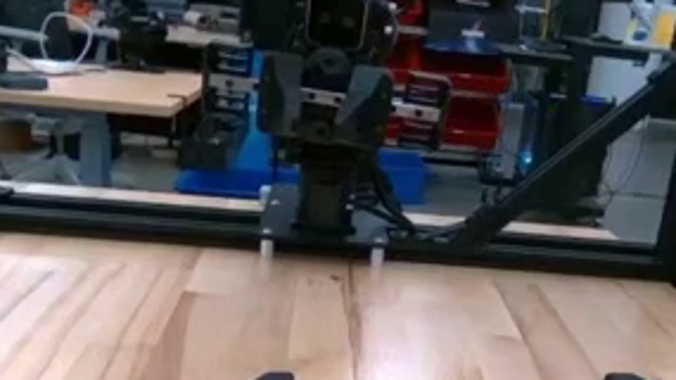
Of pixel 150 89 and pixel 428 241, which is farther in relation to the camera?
pixel 150 89

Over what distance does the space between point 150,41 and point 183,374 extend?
250.2 cm

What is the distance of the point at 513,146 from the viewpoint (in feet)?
15.32

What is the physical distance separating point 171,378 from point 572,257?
45.5cm

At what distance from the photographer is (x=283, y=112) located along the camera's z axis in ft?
1.83

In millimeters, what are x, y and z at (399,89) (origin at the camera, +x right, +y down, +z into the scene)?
(48, -75, 594)

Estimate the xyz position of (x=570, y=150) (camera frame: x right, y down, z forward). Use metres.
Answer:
(0.230, -0.038, 0.754)

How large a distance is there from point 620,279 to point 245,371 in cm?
44.3

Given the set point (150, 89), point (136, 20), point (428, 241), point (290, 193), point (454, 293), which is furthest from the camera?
point (136, 20)

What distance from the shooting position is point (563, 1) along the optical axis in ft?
15.47

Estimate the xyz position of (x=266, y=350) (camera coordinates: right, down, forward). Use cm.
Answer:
(-5.0, 11.5, 54.6)

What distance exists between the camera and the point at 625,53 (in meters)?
4.40

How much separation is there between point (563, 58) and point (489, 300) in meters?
3.79

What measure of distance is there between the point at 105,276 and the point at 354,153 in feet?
0.85

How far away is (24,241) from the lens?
73.3 centimetres

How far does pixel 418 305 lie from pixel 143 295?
229mm

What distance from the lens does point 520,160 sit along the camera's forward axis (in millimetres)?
4601

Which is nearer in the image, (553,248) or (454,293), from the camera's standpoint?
(454,293)

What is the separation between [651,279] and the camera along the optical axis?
2.564 ft

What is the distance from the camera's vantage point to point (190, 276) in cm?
67.7

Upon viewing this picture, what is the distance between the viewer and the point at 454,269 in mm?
752

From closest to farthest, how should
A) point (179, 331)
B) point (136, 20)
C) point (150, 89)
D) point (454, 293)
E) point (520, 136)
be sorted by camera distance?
point (179, 331)
point (454, 293)
point (150, 89)
point (136, 20)
point (520, 136)

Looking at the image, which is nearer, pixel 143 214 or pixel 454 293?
pixel 454 293
